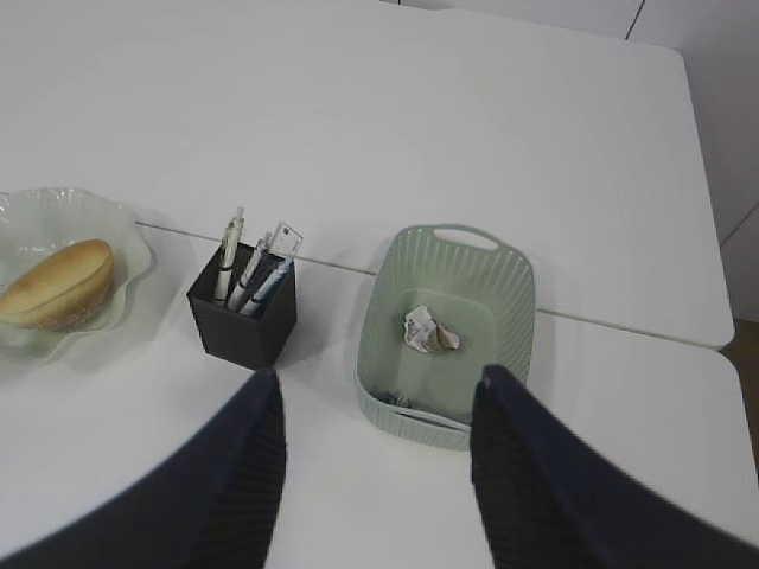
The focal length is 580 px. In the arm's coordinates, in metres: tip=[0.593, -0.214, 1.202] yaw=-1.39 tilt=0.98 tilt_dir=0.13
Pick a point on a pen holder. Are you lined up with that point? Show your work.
Pen holder: pixel (243, 311)
Where the gripper would land if lowered straight down: (336, 562)
Gap right in the picture ≈ -0.092 m
Gap up in the picture ≈ 0.207 m
Picture right, in the arm's axes = (cos(yaw), sin(yaw)) = (cos(-1.39), sin(-1.39)) = (0.180, -0.984)
Picture up, in the arm's axes = (-sin(yaw), cos(yaw)) = (0.984, 0.180)
Move = gap right * picture right + gap up * picture up = -0.092 * (0.180, -0.984) + 0.207 * (0.984, 0.180) = (0.187, 0.128) m
Goal = tip + move = (0.593, -0.214) + (0.187, 0.128) = (0.780, -0.086) m
Length of the move = sqrt(0.187^2 + 0.128^2) = 0.227 m
Lined up (within 0.02 m)? 0.227 >= 0.02, so no
